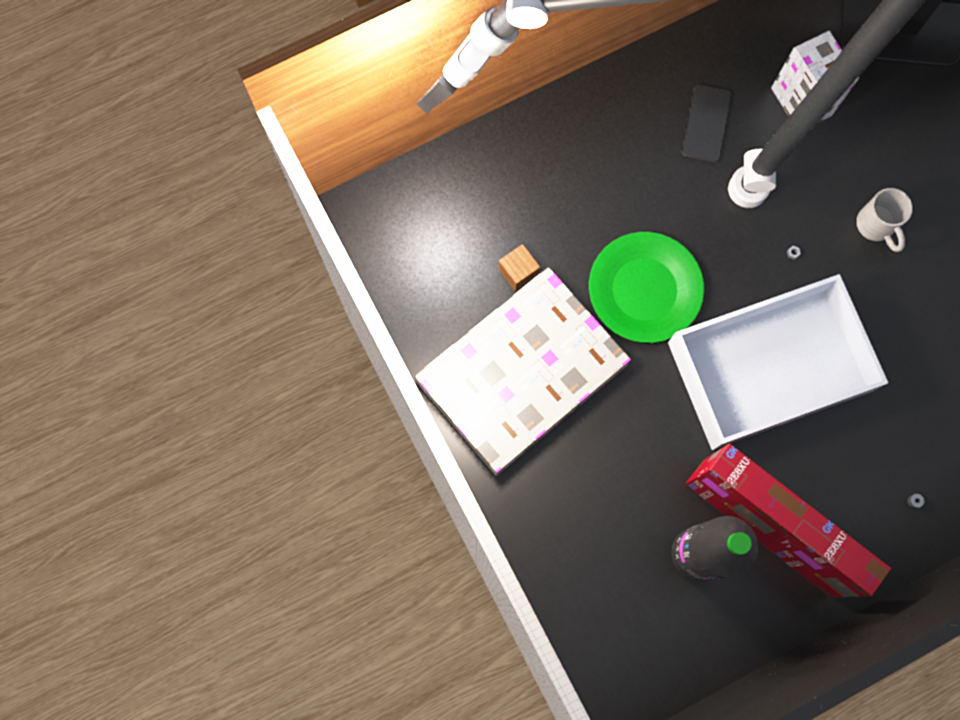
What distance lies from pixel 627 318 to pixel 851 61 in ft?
2.00

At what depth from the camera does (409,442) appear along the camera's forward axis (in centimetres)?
271.4

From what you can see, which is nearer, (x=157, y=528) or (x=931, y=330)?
(x=931, y=330)

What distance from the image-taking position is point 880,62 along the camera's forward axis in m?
2.06

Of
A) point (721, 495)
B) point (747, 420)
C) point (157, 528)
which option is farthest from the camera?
point (157, 528)

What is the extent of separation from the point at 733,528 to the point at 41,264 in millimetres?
1957

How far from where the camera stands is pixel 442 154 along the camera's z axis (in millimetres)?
2023

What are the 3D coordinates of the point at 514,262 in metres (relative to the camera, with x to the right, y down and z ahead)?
(0.060, -0.168, 1.926)

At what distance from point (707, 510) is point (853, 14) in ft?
3.17

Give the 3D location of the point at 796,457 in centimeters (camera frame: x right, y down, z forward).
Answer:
(54.0, 16.6, 190.5)

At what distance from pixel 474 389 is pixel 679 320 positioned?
1.251ft

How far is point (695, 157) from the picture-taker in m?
2.02

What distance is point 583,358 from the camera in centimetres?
188.8

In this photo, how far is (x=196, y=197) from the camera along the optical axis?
2.85 metres

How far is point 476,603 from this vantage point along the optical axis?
8.634ft

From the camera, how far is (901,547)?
73.74 inches
